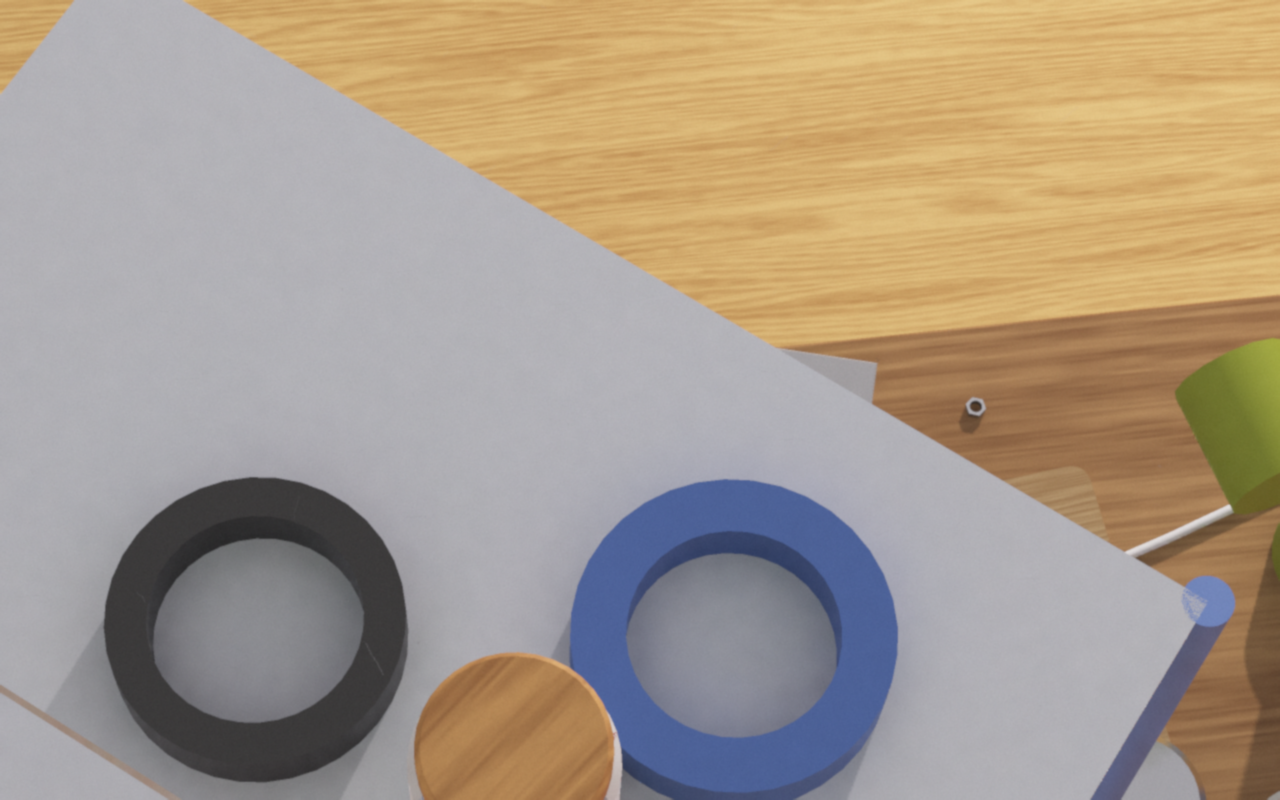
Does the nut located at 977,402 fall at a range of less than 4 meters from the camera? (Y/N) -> Y
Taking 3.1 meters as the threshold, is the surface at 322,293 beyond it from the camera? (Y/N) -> N
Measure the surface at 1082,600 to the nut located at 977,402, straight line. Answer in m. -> 0.64
